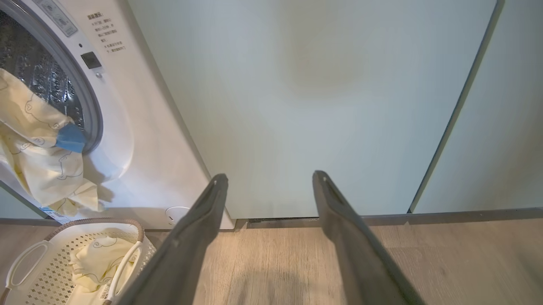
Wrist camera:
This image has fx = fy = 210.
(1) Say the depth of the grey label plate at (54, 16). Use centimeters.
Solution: Depth: 25.4 centimeters.
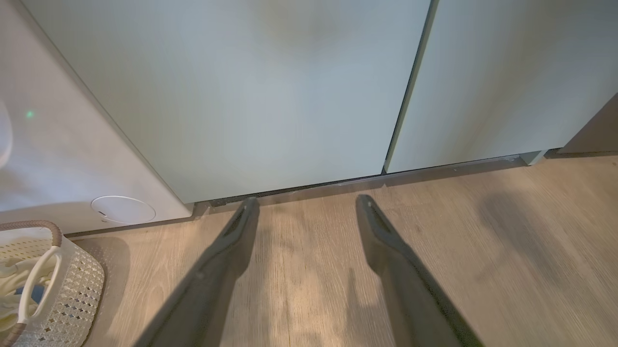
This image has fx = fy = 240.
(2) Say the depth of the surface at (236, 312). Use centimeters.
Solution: Depth: 42.8 centimeters.
